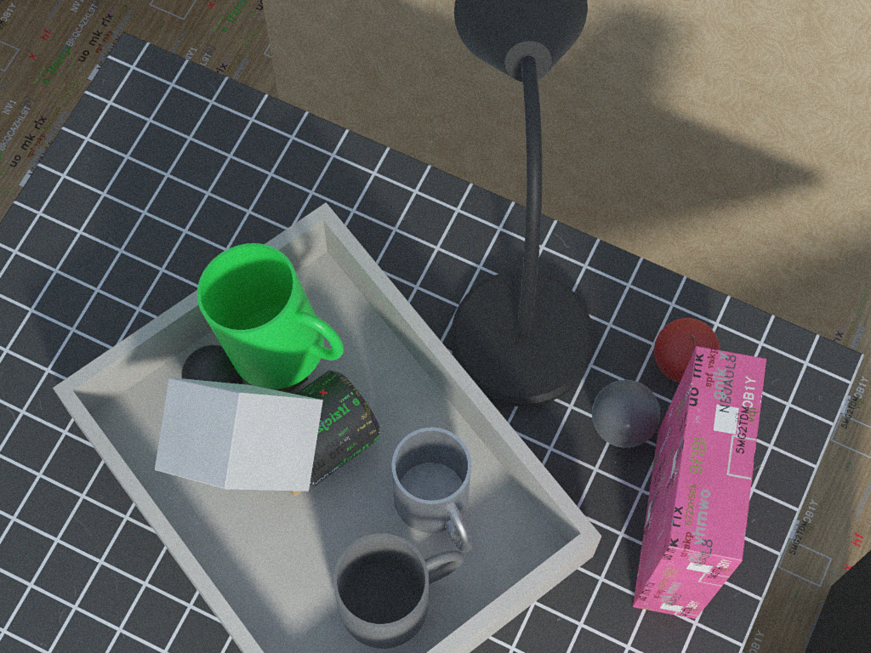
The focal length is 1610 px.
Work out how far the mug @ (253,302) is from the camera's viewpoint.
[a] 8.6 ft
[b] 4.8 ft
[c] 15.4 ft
[b]
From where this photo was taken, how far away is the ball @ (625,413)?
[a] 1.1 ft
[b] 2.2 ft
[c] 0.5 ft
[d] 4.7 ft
[d]
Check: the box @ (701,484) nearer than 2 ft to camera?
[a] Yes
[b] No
[b]
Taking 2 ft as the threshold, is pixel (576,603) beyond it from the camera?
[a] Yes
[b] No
[a]
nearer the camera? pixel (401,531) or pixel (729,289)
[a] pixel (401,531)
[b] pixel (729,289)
[a]
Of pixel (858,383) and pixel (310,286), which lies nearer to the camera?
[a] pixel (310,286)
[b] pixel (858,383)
[a]
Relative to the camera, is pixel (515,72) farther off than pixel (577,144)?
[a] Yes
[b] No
[b]
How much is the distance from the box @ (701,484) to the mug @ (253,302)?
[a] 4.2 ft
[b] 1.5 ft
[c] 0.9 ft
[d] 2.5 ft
[b]
